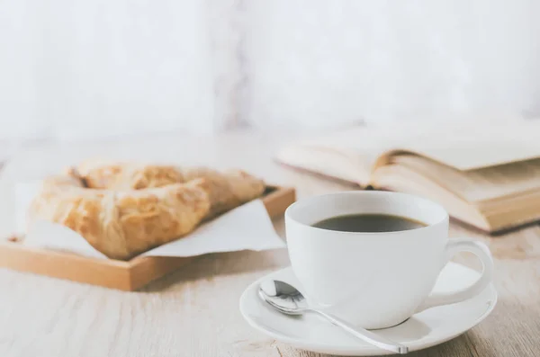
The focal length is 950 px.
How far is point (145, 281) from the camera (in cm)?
62.7
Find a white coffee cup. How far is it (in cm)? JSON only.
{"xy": [375, 257], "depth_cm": 49.6}
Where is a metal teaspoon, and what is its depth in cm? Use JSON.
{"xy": [300, 307], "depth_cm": 53.4}
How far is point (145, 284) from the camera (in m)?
0.63
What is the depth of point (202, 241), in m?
0.68
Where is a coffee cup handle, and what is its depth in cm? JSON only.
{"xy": [474, 286], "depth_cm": 52.4}
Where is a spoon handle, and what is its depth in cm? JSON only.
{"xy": [365, 334], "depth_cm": 49.2}
